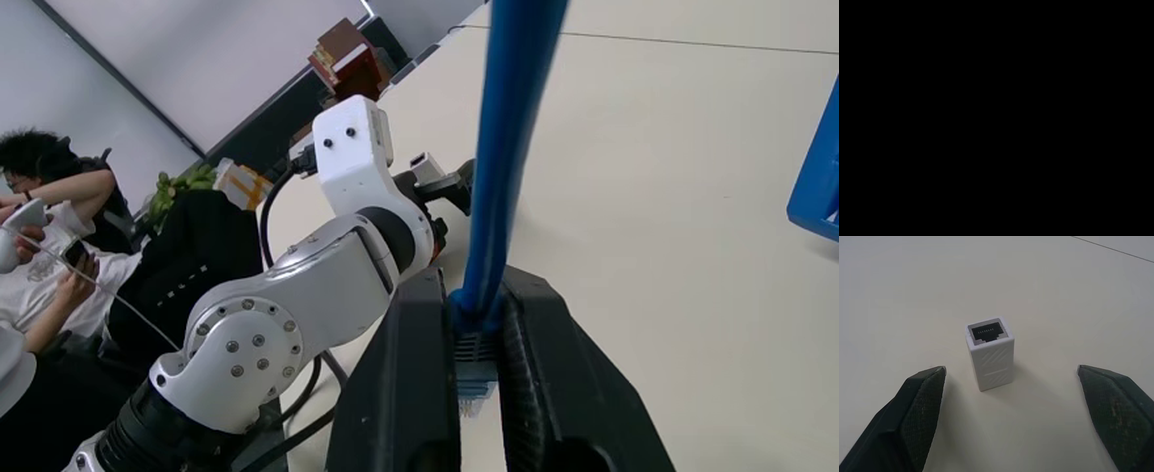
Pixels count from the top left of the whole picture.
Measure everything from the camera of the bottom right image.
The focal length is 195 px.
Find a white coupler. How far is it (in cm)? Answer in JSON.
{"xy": [990, 352], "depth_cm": 8.8}
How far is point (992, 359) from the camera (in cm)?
9.1
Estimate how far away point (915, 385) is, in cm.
7.0
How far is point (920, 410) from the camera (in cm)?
6.7
